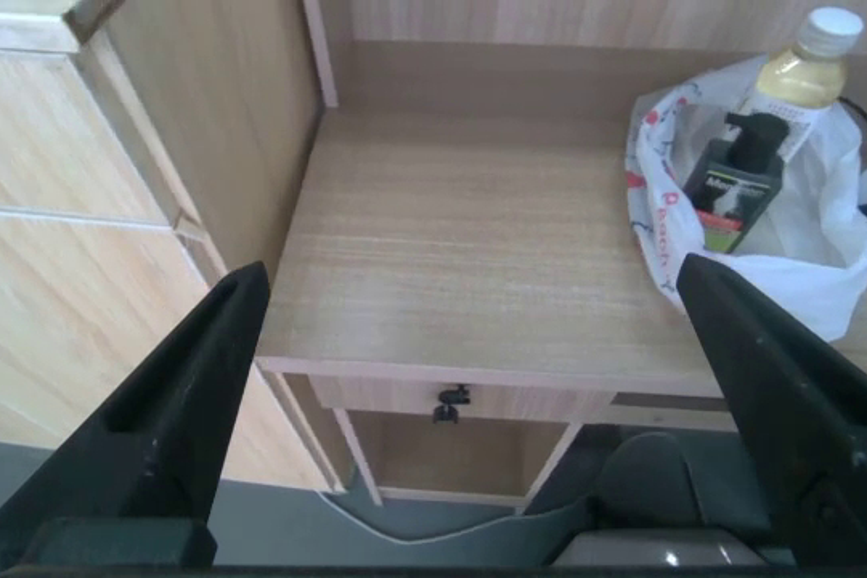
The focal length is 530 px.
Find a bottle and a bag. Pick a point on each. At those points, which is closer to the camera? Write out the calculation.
Bottle: pixel (734, 183), depth ≈ 43.7 cm
Bag: pixel (819, 275), depth ≈ 37.8 cm
Compare the depths: 37.8 < 43.7
Closer to the camera: bag
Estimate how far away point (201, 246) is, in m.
0.413
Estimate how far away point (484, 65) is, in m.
0.675
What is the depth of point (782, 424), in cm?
9.4
